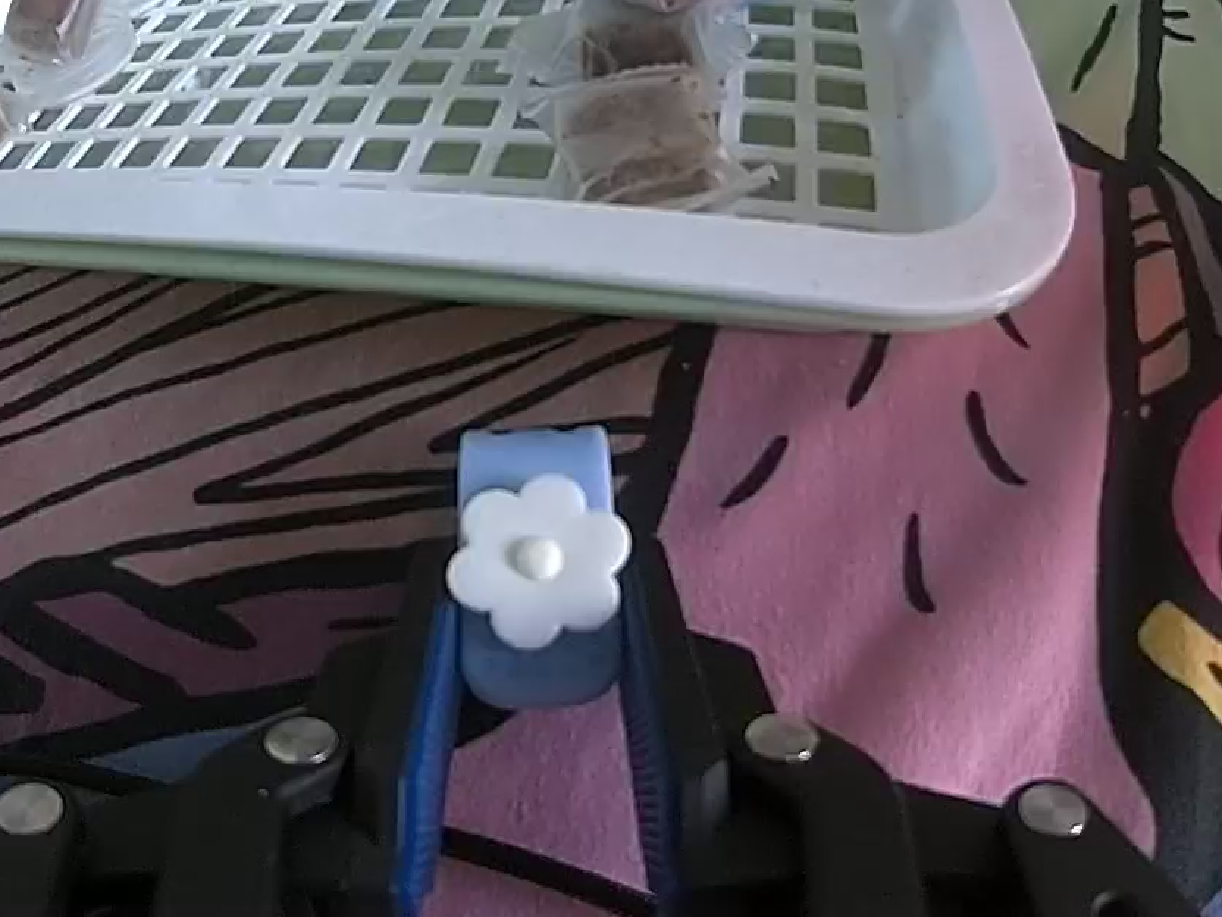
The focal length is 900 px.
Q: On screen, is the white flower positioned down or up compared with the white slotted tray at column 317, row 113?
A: down
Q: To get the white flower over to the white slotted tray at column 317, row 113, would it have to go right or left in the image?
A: left
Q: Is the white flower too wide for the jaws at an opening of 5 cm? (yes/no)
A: no
